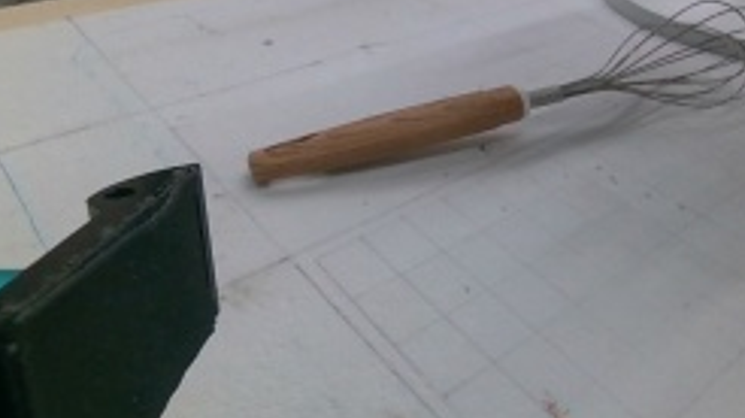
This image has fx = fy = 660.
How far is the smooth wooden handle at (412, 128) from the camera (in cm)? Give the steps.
Physical span ≈ 12.1 cm
Opposite edges: (251, 174), (522, 97)
Span in pixels = √((522 − 251)² + (174 − 97)²) = 282 px
Distance from the camera = focal length × physical span / span in pixels = 660 × 12.1 / 282 = 28.3 cm
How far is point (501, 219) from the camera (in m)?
0.261
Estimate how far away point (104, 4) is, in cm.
40.7
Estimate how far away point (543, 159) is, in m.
0.299
